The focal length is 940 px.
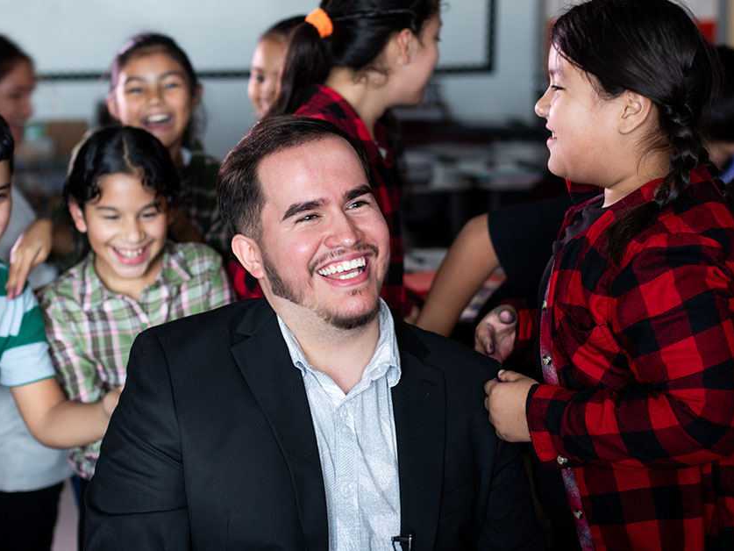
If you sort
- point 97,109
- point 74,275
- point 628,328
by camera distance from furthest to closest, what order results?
point 97,109
point 74,275
point 628,328

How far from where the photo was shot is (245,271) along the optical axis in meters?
2.10

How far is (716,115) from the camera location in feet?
8.72

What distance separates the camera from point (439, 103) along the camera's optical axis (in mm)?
5232

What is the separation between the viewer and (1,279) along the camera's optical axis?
2032mm

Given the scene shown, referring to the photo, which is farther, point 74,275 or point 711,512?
point 74,275

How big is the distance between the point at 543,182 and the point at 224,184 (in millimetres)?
2647

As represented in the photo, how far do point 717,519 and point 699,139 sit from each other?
650mm

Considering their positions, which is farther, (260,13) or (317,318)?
(260,13)

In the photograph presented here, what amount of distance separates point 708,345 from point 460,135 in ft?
12.6

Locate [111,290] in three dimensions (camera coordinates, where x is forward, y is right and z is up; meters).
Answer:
(2.13, -0.59, -0.04)

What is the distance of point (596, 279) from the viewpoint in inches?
61.1

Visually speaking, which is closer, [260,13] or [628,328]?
[628,328]

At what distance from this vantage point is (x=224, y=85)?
525 cm

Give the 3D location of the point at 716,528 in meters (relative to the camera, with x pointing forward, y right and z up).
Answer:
(1.65, 0.60, -0.43)

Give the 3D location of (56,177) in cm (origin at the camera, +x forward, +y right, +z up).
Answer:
(447, -150, 47)

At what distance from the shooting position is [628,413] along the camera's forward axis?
1480mm

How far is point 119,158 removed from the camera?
214 cm

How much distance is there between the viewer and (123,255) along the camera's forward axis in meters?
2.11

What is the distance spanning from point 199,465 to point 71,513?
2.12 metres

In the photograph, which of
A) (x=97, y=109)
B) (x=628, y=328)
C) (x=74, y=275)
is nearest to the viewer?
(x=628, y=328)

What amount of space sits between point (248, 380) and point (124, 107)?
4.81 ft

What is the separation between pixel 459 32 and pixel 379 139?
10.9 feet
